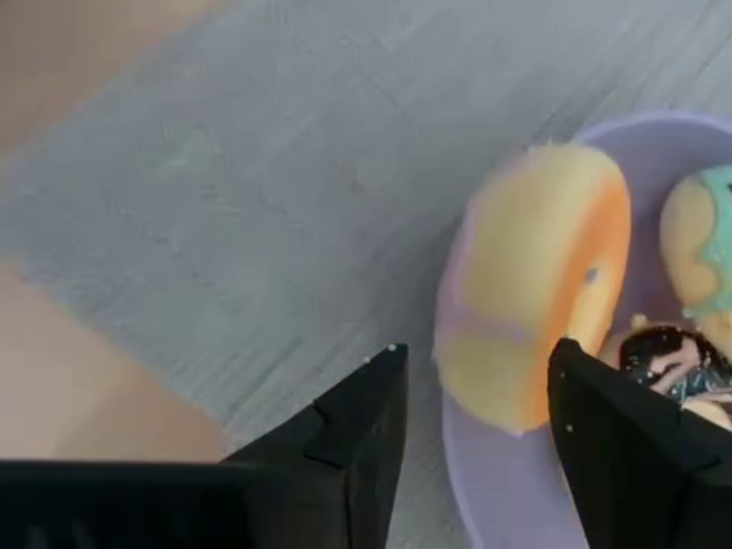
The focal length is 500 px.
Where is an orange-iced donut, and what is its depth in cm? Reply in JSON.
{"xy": [536, 298], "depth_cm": 11.5}
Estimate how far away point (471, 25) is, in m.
0.178
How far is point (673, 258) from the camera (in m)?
0.179
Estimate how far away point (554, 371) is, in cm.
9.1
